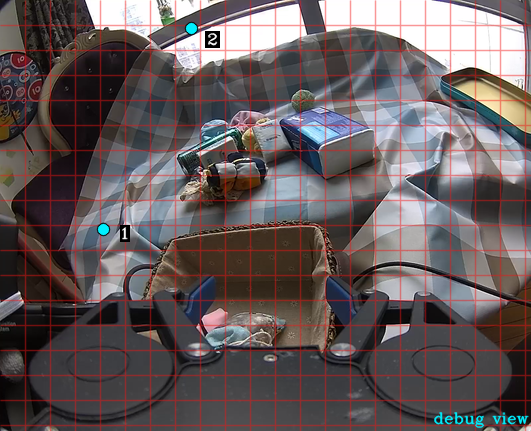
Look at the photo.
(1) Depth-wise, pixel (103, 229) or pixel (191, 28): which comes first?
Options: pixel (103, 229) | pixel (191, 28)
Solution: pixel (103, 229)
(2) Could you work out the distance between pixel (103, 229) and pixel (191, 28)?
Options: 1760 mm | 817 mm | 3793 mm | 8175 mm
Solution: 817 mm
